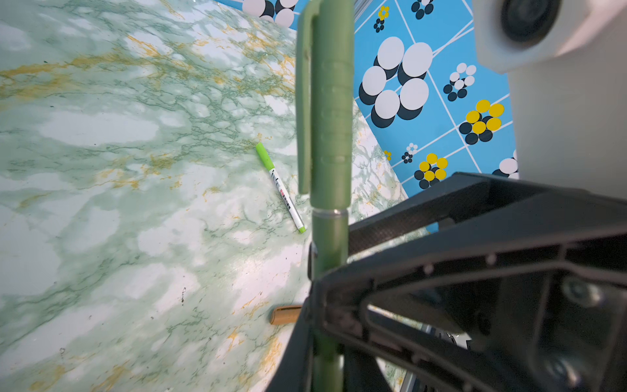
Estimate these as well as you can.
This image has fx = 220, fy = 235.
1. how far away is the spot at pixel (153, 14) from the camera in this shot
Somewhere near 31.2cm.
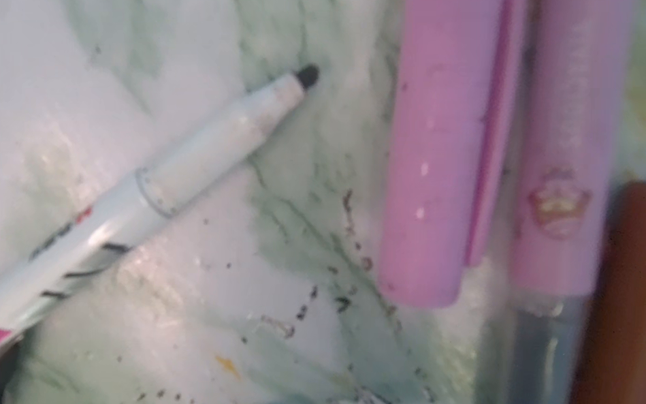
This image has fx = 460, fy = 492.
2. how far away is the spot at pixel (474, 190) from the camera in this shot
Somewhere near 7.4cm.
